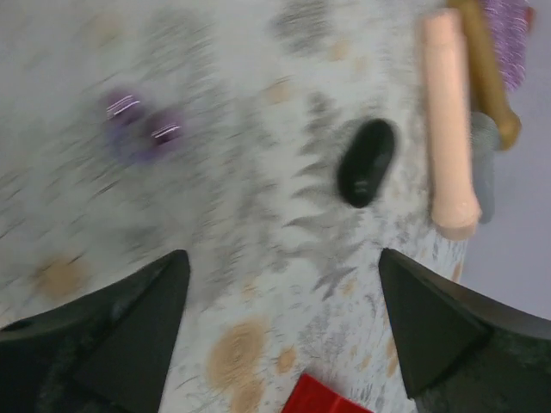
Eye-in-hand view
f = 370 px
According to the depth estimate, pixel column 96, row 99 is 13 centimetres from the camera.
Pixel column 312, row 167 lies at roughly 23 centimetres from the camera.
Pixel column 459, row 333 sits 8 centimetres from the camera.
